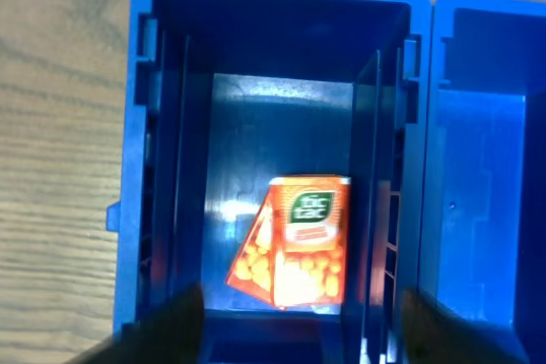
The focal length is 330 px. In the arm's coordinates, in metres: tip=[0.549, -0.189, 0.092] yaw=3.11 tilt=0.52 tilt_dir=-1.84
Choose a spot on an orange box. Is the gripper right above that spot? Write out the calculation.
Orange box: pixel (297, 242)
Going straight down, the gripper lands at: (287, 265)
Offset right in the image ≈ 0.005 m
Offset up in the image ≈ 0.010 m
Image right, in the arm's axes = (cos(yaw), sin(yaw)) = (cos(3.11), sin(3.11)) = (-1.000, 0.032)
Image up, in the arm's axes = (-sin(yaw), cos(yaw)) = (-0.032, -1.000)
Move = offset right × image right + offset up × image up = 0.005 × (-1.000, 0.032) + 0.010 × (-0.032, -1.000) = (-0.005, -0.010) m
Target = tip + move = (0.549, -0.189) + (-0.005, -0.010) = (0.544, -0.199) m
Length of the move = √((-0.005)² + (-0.010)²) = 0.011 m
Lined up (within 0.02 m)? 0.011 < 0.02, so yes
